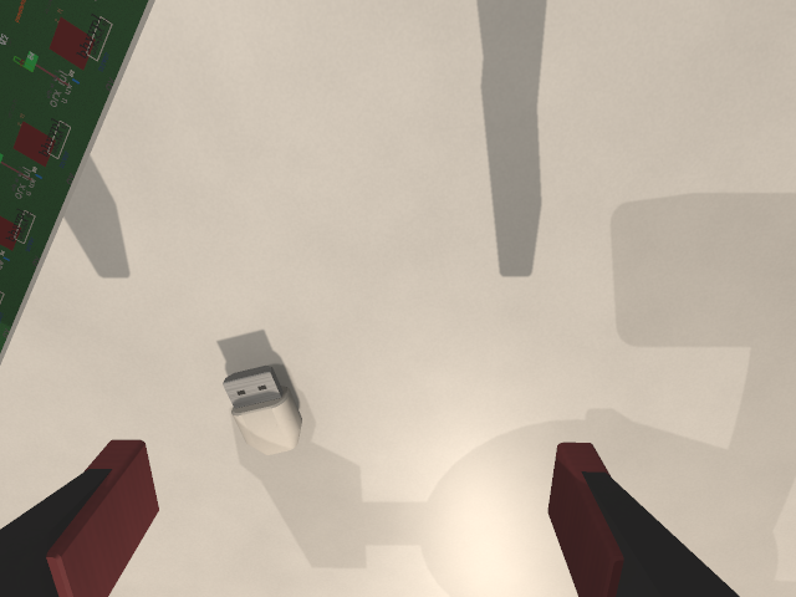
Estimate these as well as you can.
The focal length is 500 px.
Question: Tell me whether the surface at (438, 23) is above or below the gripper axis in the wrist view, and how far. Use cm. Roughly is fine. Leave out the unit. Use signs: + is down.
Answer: -10

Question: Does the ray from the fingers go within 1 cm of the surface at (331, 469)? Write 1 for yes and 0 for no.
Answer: 0

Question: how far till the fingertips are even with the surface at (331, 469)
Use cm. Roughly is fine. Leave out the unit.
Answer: 4

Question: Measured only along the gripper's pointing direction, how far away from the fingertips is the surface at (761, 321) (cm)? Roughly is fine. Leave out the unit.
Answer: 3

